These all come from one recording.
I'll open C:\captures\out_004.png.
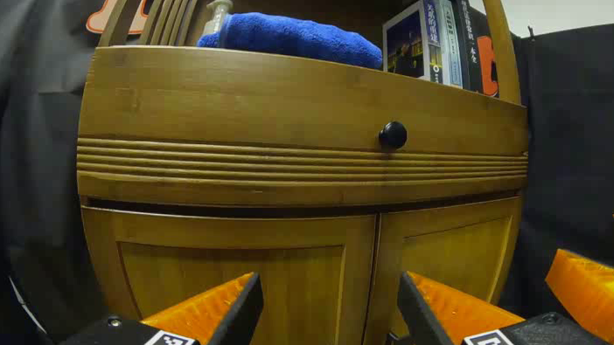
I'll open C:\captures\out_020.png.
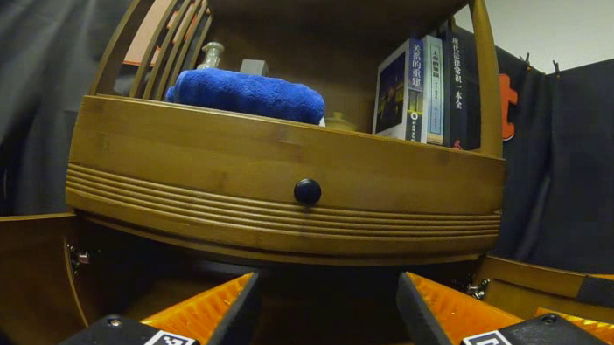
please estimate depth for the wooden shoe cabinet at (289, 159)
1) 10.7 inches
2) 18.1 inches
1
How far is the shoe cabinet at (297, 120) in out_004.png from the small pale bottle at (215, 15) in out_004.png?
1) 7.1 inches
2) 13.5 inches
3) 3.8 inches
2
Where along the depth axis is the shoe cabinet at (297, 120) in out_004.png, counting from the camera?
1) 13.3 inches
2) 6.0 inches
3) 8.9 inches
3
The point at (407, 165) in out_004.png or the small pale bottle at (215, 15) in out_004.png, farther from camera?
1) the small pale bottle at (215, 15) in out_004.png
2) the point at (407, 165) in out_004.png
1
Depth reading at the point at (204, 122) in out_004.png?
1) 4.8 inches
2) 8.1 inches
2
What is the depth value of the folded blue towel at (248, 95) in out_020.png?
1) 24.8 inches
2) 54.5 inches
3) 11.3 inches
3
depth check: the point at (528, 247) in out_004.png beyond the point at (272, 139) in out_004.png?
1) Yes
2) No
1
